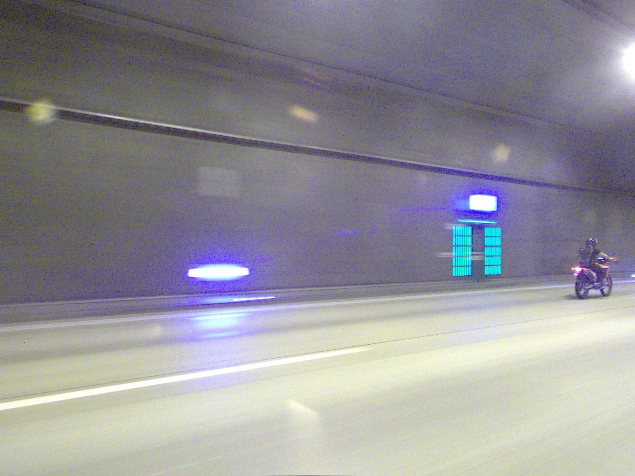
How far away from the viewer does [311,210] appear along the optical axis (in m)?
11.1

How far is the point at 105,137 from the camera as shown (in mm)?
8428

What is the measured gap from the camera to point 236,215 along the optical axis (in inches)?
394

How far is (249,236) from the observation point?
1018 cm

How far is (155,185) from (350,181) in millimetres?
5624

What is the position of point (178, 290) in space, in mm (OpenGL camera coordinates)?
(-3271, -1200, -9155)

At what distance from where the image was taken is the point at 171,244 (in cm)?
914

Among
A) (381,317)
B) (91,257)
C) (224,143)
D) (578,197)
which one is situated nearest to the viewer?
(381,317)

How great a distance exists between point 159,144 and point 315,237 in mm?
4715

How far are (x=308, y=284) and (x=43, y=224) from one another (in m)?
6.40

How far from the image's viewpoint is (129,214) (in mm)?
8691

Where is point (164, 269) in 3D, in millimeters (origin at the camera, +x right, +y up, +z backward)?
(-3578, -720, -9066)

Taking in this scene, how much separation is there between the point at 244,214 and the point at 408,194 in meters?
5.91

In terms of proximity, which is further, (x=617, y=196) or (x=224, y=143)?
(x=617, y=196)

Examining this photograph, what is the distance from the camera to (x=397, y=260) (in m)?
12.9

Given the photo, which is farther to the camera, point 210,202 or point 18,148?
point 210,202

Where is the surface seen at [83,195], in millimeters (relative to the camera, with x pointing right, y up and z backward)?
(-4951, 861, -8181)

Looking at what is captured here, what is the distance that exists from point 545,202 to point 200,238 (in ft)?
50.5

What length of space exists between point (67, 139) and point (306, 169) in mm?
5776

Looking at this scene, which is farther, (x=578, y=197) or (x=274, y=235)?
(x=578, y=197)

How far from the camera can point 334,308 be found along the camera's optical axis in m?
8.48

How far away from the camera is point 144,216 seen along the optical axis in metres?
8.79

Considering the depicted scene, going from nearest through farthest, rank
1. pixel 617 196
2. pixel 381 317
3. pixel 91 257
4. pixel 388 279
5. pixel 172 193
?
pixel 381 317 < pixel 91 257 < pixel 172 193 < pixel 388 279 < pixel 617 196
